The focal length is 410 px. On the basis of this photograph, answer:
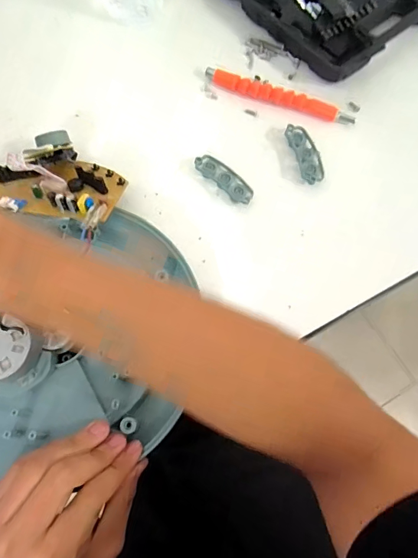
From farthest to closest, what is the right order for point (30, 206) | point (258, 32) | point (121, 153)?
point (258, 32), point (121, 153), point (30, 206)

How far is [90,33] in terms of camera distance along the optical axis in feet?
1.603

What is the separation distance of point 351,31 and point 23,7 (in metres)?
0.394

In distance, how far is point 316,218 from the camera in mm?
406

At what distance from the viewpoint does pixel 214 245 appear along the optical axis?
0.396 meters

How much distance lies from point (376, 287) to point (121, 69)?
36.4cm

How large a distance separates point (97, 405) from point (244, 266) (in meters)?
0.177

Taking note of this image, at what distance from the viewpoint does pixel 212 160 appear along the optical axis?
416 millimetres

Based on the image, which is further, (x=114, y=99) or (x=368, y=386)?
(x=368, y=386)

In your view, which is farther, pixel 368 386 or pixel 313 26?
pixel 368 386

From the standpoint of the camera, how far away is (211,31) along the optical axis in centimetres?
47.7

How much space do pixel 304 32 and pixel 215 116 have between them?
148 mm

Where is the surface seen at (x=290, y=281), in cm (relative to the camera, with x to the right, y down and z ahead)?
(7.6, 0.2, 38.4)

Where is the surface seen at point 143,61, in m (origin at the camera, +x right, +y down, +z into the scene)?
(-0.075, -0.249, 0.472)

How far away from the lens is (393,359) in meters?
1.035

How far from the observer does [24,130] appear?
438 millimetres

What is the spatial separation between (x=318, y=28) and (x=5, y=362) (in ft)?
1.547

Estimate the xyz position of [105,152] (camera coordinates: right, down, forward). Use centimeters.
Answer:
(-10.8, -13.3, 43.2)

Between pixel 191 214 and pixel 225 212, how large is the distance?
0.034 meters

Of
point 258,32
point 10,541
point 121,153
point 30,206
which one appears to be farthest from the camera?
point 258,32

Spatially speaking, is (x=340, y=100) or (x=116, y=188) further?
(x=340, y=100)

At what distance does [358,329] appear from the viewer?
3.187ft

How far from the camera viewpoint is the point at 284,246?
394 mm
